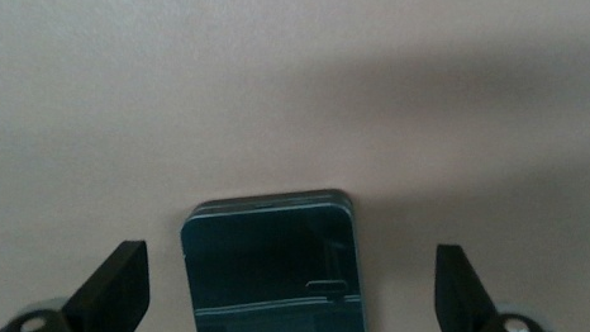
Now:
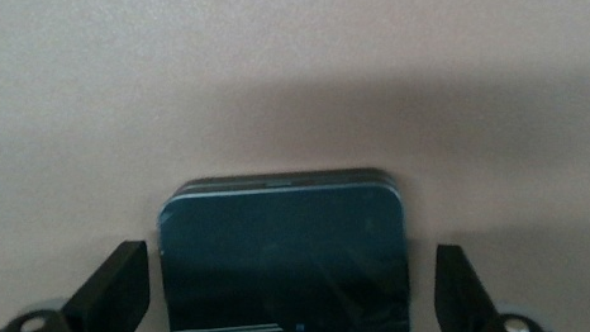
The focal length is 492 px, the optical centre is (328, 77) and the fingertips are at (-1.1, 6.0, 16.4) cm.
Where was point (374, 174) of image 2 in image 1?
[336, 195]
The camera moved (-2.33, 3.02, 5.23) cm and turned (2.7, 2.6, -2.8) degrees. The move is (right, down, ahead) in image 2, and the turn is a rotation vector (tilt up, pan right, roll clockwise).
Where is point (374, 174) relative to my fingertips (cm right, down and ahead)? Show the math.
Same point in image 1: (336, 195)
Lens distortion: small
With the camera's turn undone = (336, 195) rotated by (-2.7, -2.6, 2.8) degrees = (307, 220)
Disparity in x = 307 - 374 = -67 px
Pixels from centre = 307 - 328 = -21 px
Depth = (focal length * move right - pixels from centre * move ahead) / disparity = (492 * (-2.33) - (-21) * 5.23) / (-67) = (-1146.36 - (-109.83)) / (-67) = -1036.53 / (-67) = 15.5 cm
Right of the camera = (x - centre x) * depth / focal length = (374 - 328) * 15.5 / 492 = 1.4 cm
Down from the camera = (y - centre y) * depth / focal length = (174 - 77) * 15.5 / 492 = 3.1 cm
Offset = (right, down, depth) - fingertips = (1.4, 3.1, 15.5) - (-1.1, 6.0, 16.4) = (2.5, -2.9, -0.9) cm
Is that point where the fingertips would close? no
